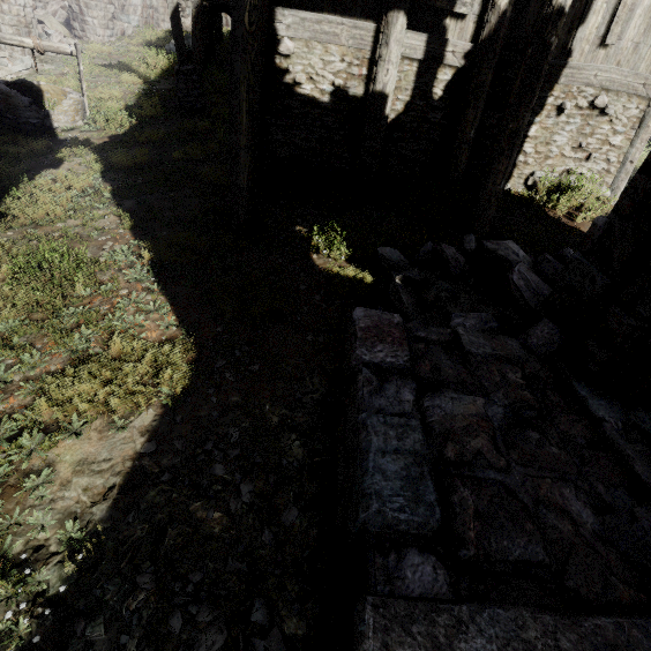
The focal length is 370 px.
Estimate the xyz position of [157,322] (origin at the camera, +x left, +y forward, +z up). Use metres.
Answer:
(2.19, 4.92, 0.05)

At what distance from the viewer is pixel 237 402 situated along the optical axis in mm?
4143

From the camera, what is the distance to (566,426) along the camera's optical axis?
3.20m

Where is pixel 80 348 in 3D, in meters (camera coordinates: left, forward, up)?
(2.88, 4.48, -0.26)

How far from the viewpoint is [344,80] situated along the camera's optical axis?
736 centimetres

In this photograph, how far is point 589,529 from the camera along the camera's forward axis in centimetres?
245

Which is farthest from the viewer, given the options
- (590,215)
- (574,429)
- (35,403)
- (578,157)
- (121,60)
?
(121,60)

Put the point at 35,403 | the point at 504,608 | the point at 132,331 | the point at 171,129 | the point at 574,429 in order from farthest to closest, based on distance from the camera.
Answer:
the point at 171,129 → the point at 132,331 → the point at 35,403 → the point at 574,429 → the point at 504,608

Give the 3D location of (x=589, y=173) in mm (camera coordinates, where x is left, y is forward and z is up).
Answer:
(-6921, 9314, 3986)

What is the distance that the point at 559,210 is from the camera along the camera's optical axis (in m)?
8.53

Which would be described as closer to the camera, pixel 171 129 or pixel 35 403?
pixel 35 403

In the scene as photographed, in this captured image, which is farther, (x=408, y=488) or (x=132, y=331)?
(x=132, y=331)

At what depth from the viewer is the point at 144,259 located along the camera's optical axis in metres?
6.08

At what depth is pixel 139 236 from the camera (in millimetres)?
6597

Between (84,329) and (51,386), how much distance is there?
0.92 m

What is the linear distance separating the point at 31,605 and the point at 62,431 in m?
1.43

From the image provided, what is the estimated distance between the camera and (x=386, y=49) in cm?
687

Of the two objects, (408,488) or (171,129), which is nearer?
(408,488)

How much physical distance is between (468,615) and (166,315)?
4.52 m

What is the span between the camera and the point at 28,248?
19.1 feet

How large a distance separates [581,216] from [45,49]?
47.1 ft

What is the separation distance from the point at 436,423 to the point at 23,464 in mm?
3617

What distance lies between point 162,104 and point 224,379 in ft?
39.9
